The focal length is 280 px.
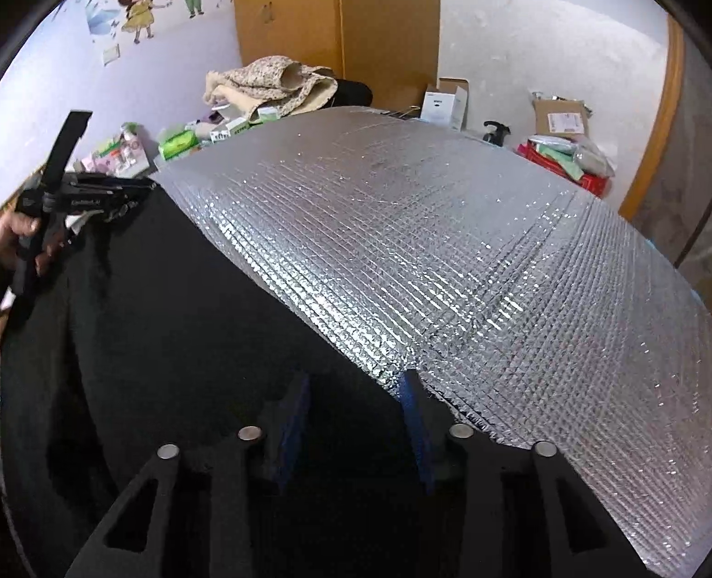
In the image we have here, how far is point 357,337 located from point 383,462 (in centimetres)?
6.1

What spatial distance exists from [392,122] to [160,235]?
32.3 centimetres

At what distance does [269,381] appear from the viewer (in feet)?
0.400

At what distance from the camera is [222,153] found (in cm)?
31.4

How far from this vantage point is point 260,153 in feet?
0.963

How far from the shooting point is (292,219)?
201 millimetres

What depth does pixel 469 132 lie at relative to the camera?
1.055 meters

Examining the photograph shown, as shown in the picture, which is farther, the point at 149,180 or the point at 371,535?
the point at 149,180

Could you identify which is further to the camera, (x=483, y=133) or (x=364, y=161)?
(x=483, y=133)

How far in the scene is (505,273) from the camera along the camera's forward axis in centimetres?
16.0

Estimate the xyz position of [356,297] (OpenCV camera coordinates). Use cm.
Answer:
(0.0, 0.4, 15.3)

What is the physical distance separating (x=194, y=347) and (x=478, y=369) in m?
0.147

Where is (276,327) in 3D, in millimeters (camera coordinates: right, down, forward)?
(-40, 20, 140)

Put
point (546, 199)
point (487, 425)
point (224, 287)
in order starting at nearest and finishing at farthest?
point (487, 425), point (224, 287), point (546, 199)

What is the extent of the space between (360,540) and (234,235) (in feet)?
0.662

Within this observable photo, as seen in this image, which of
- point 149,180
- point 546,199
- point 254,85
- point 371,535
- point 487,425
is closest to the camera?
point 371,535

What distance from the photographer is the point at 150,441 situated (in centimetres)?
10.0

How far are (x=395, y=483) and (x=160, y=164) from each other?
1041 mm

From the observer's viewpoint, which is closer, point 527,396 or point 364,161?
point 527,396

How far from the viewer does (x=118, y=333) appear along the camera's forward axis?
140mm

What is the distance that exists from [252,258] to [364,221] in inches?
3.16

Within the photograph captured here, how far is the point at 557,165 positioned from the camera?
653mm

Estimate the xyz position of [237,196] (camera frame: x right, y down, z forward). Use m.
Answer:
(-0.106, -0.084, 0.230)
